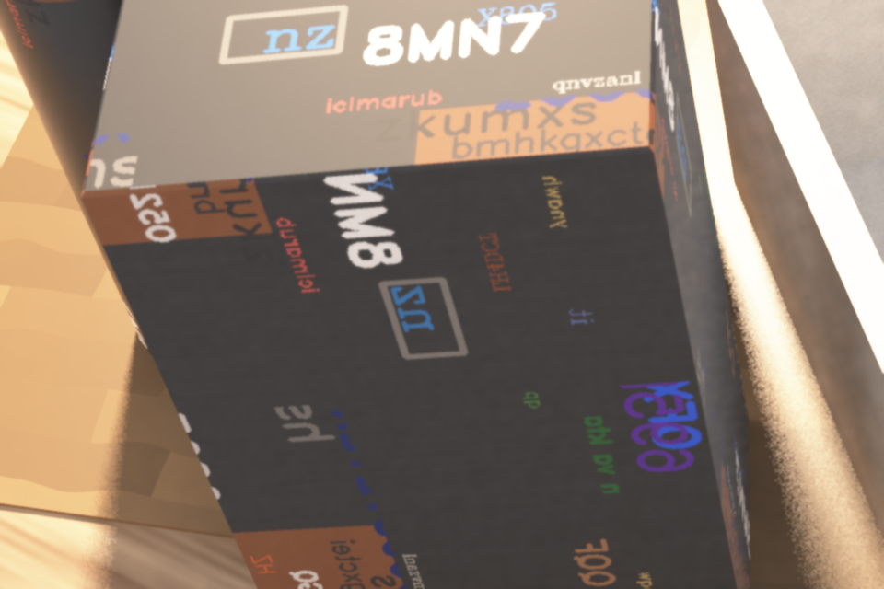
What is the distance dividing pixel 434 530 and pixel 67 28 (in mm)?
124

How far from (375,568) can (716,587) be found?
68 millimetres

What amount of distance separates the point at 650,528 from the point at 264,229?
4.27 inches

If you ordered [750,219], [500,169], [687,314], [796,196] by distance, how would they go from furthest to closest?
[750,219] > [796,196] > [687,314] > [500,169]

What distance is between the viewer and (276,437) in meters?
0.476

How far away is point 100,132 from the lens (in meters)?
0.434

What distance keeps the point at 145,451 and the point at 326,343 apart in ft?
0.493

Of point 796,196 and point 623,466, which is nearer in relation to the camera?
point 623,466

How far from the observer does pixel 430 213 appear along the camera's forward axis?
42.3 centimetres

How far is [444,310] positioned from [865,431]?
0.116 meters

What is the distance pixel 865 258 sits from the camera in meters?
0.491

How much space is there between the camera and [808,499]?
1.799 ft

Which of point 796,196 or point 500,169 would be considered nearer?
point 500,169

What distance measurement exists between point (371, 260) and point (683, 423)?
0.070 meters

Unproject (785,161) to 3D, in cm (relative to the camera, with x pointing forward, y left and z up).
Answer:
(51.7, -6.9, 2.7)

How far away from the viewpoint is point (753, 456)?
21.97 inches

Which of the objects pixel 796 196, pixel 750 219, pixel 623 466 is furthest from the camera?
pixel 750 219

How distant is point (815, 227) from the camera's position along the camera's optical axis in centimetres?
50.3

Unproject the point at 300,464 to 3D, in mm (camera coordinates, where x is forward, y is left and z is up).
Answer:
(482, 27, -32)

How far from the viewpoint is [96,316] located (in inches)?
24.49

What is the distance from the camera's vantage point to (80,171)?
54.9 centimetres

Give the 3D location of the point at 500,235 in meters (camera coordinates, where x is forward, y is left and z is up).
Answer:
(0.426, -0.010, 0.010)
